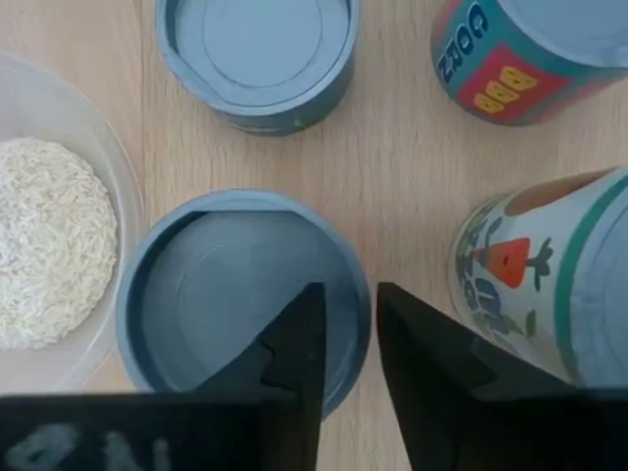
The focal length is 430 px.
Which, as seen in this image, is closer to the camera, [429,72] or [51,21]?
[429,72]

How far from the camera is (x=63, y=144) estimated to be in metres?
0.200

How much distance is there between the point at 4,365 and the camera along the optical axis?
19.2 centimetres

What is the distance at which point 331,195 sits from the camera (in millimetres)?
161

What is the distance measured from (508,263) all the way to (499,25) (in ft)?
0.197

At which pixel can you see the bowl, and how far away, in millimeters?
(12,249), 201 millimeters

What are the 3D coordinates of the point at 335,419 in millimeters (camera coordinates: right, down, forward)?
(8, 70, 161)

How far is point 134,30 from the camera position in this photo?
0.685ft

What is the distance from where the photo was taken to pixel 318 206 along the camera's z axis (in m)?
0.162

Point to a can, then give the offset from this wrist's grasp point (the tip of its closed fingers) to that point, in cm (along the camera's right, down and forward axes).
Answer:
(241, 304), offset (-3.0, 0.0, 0.5)

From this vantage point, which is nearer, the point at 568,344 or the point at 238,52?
the point at 568,344

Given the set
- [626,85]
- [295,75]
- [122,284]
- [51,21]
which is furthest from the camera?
[51,21]

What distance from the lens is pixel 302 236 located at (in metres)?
0.113

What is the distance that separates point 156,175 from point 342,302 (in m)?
0.096

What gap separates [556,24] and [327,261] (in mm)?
80

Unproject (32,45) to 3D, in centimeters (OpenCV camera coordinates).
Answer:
(-14.2, -9.6, 21.1)

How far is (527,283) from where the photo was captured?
92mm

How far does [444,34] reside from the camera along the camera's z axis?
5.61 inches

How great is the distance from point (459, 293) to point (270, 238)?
0.240 feet
